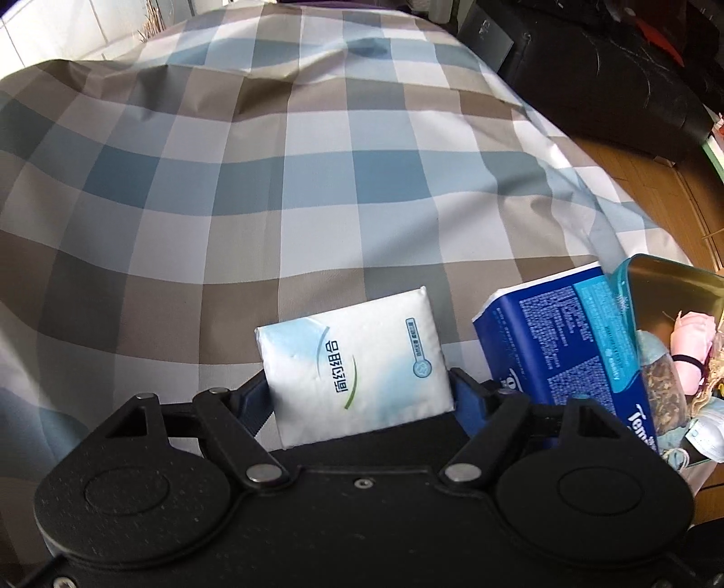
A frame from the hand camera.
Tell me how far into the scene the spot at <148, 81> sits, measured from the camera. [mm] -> 248
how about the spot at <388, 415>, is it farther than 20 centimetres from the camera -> Nope.
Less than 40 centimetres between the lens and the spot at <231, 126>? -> Yep.
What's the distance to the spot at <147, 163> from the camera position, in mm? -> 248
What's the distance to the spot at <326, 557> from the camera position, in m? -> 0.041
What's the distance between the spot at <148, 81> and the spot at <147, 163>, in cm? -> 10.9
